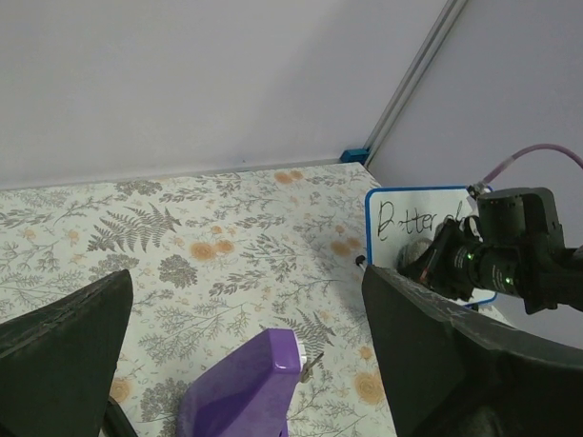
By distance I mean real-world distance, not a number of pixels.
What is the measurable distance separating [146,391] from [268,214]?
0.390 meters

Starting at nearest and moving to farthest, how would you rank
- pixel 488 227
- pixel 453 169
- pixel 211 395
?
pixel 211 395
pixel 488 227
pixel 453 169

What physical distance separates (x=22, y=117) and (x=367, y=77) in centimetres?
64.3

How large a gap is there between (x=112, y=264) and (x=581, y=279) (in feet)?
1.788

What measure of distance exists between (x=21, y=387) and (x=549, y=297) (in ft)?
1.575

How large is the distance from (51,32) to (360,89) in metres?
0.598

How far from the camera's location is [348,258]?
753 millimetres

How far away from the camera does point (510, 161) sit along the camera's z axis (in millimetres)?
799

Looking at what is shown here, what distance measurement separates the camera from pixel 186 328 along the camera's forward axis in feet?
1.737

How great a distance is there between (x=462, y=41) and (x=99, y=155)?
73.2cm

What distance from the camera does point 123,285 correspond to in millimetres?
129

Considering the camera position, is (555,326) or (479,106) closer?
(555,326)

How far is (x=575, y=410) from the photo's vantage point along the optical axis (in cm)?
6.4

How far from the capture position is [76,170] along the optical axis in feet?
2.103

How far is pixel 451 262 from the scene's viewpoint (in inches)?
21.38

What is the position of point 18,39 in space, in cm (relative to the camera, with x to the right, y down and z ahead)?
(-33.2, -21.9, 46.8)

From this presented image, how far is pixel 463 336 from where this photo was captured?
91 mm

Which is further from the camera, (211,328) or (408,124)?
(408,124)

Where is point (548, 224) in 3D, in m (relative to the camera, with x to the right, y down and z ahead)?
(0.260, 0.006, 0.440)

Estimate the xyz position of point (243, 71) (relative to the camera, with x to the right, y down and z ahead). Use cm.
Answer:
(-8.2, -24.6, 68.6)

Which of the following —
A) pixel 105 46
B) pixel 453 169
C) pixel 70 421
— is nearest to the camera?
pixel 70 421

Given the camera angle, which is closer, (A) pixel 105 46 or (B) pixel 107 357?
(B) pixel 107 357

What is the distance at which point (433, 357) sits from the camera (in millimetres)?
103
